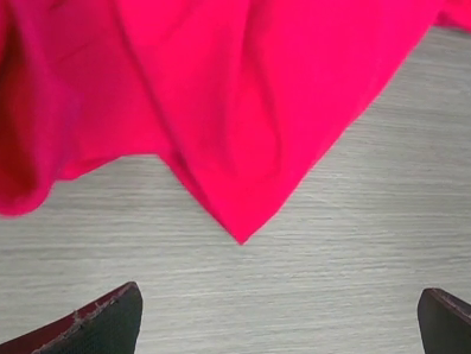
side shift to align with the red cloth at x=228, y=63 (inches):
left: 1.2
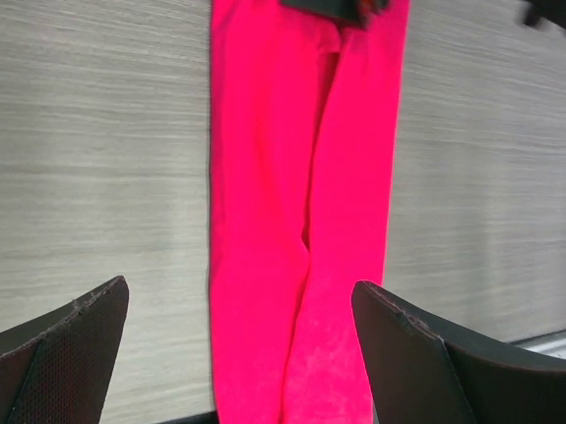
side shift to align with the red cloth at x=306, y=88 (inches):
right: 2.3
